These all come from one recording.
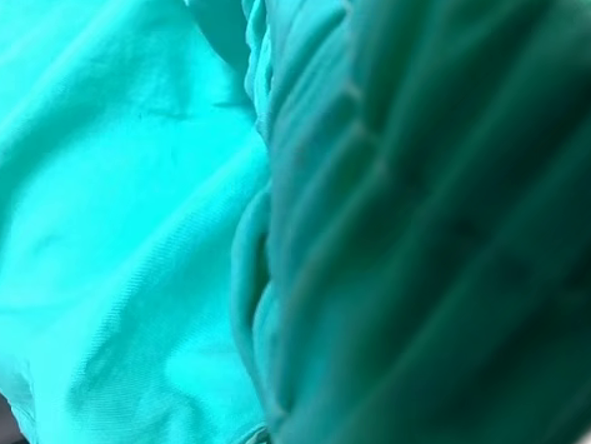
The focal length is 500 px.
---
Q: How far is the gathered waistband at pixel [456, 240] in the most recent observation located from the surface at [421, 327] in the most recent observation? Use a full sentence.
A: The Euclidean distance from the gathered waistband at pixel [456, 240] in the most recent observation to the surface at [421, 327] in the most recent observation measures 15 millimetres.
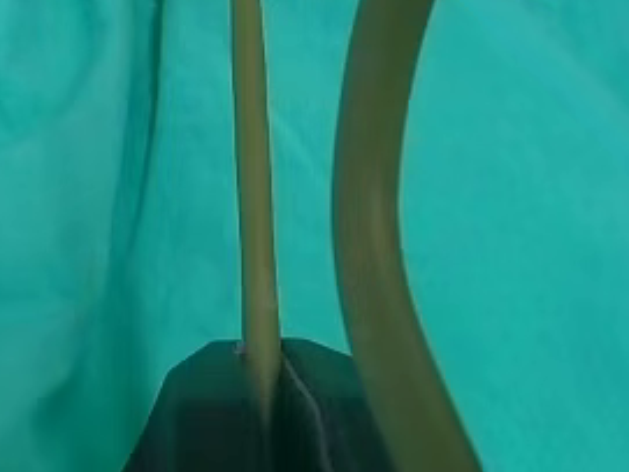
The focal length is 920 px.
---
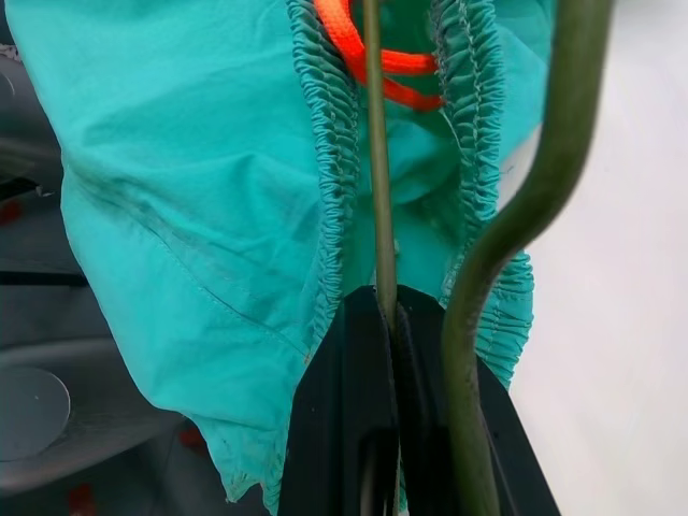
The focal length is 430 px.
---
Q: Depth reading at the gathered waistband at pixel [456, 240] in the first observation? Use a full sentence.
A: The scene depth at the gathered waistband at pixel [456, 240] in the first observation is 80 millimetres.
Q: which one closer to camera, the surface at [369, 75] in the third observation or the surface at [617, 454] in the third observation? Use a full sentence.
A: Of the surface at [369, 75] in the third observation and the surface at [617, 454] in the third observation, the shallower in depth is the surface at [369, 75] in the third observation.
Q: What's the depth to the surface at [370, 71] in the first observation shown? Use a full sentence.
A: The surface at [370, 71] in the first observation shown is at a depth of 90 millimetres.
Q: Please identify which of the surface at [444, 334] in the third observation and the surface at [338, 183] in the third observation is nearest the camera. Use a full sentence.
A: Comparing the surface at [444, 334] in the third observation with the surface at [338, 183] in the third observation, the nearer to the camera is the surface at [444, 334] in the third observation.
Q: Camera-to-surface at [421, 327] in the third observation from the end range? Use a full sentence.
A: Seen from the camera, the surface at [421, 327] in the third observation from the end lies at a depth of 80 millimetres.
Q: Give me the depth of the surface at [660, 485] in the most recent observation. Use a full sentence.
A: The surface at [660, 485] in the most recent observation appears at a camera distance of 175 millimetres.
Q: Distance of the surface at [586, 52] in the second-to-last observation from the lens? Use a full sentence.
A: The distance between the lens and the surface at [586, 52] in the second-to-last observation is 208 millimetres.
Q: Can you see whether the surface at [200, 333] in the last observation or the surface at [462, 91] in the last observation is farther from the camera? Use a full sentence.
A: Of the surface at [200, 333] in the last observation and the surface at [462, 91] in the last observation, the one sitting further away is the surface at [200, 333] in the last observation.
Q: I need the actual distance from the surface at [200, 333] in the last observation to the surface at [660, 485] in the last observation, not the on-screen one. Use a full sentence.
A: The surface at [660, 485] in the last observation lies at a distance from the surface at [200, 333] in the last observation of about 197 millimetres.
